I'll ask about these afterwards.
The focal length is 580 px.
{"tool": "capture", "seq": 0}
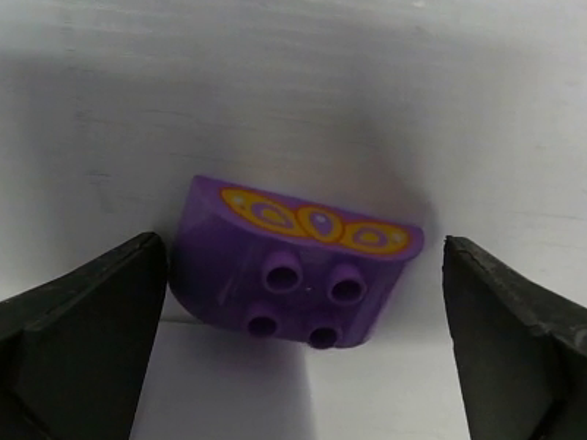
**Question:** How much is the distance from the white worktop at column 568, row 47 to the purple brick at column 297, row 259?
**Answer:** Approx. 80 mm

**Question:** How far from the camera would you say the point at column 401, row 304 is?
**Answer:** Approx. 173 mm

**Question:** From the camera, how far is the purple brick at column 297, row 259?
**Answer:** Approx. 131 mm

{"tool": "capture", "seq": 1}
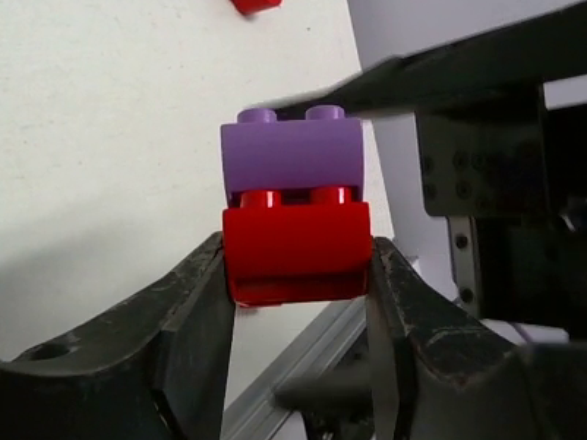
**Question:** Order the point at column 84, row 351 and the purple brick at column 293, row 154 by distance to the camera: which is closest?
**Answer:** The point at column 84, row 351

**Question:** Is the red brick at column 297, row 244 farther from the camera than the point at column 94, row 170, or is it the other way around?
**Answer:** The point at column 94, row 170

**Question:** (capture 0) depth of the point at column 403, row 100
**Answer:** Approx. 133 mm

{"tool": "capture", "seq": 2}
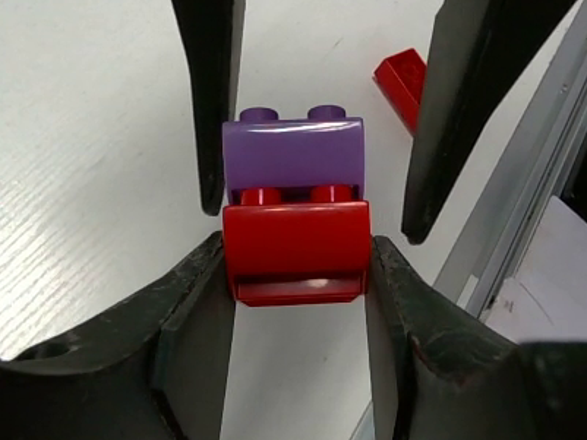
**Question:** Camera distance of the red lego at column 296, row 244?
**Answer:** Approx. 126 mm

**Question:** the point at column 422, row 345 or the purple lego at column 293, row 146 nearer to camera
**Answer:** The point at column 422, row 345

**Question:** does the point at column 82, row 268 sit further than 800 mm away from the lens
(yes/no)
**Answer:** No

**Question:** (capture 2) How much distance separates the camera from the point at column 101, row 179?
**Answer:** Approx. 332 mm

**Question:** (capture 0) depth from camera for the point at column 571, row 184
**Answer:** Approx. 152 mm

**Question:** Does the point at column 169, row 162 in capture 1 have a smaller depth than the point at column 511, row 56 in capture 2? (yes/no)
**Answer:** No

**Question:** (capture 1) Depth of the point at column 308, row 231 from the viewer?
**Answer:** Approx. 127 mm

